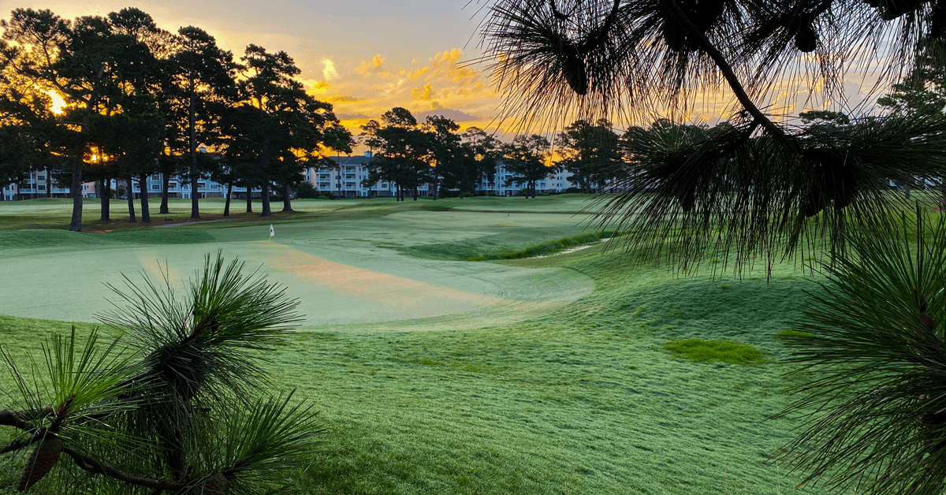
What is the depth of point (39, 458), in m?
1.064
